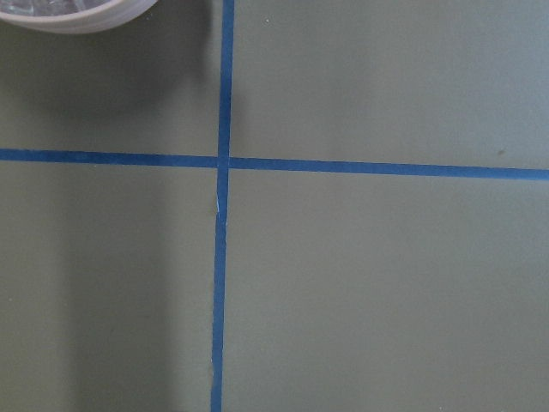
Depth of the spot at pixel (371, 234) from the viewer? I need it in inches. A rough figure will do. The camera is 14 in from the spot at pixel (371, 234).
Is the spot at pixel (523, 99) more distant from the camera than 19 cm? yes
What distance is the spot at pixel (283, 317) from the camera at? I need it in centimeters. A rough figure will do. Maybe 36 cm.
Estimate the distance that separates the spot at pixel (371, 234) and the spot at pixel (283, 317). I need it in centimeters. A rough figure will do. ~11 cm
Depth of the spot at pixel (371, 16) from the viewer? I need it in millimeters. Looks like 348 mm.
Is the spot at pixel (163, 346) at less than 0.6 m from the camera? yes
